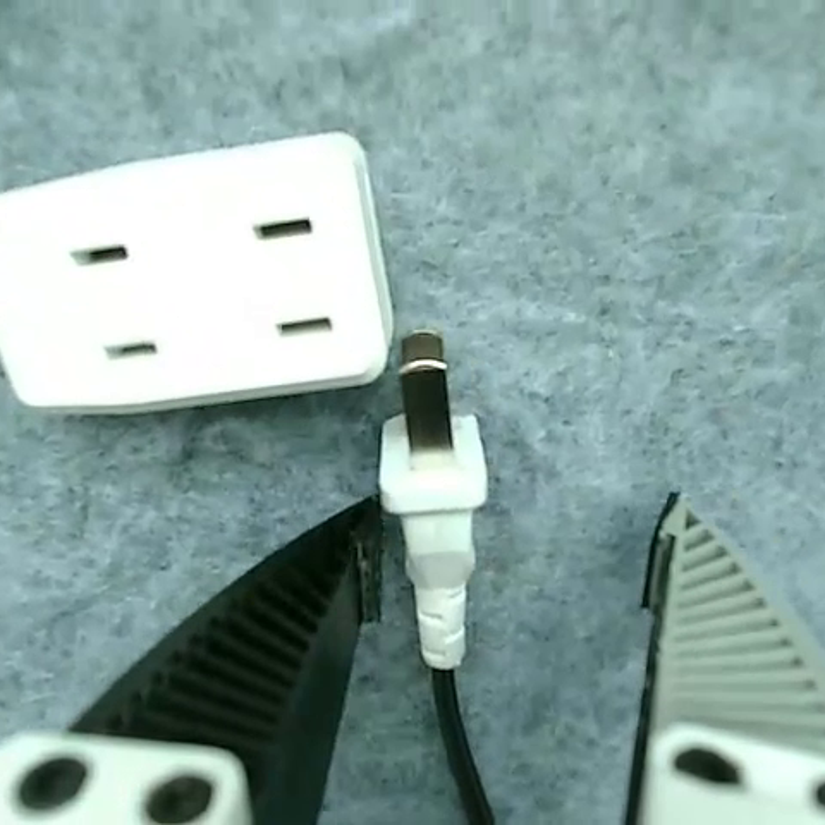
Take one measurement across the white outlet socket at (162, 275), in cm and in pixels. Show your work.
Actual size: about 3.2 cm
Edge pixels: (146, 160), (182, 404)
Size in the image = sqrt((182 - 146)^2 + (404 - 160)^2) = 247 px
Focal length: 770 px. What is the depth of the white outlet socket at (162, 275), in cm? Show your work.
Distance from the camera = focal length * actual size / size in the image = 770 * 3.2 / 247 = 10.0 cm
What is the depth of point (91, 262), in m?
0.10
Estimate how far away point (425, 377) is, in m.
0.11
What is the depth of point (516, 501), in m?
0.14
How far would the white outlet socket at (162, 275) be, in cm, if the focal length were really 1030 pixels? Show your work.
Distance from the camera = focal length * actual size / size in the image = 1030 * 3.2 / 247 = 13.3 cm
